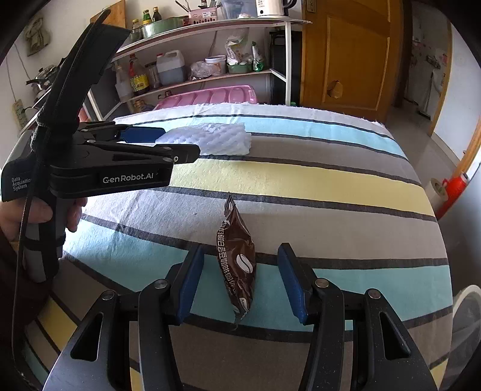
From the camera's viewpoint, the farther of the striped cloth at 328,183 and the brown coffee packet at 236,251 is the striped cloth.
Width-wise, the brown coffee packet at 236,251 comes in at 24 millimeters.
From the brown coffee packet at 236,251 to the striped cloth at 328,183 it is 108 millimeters.
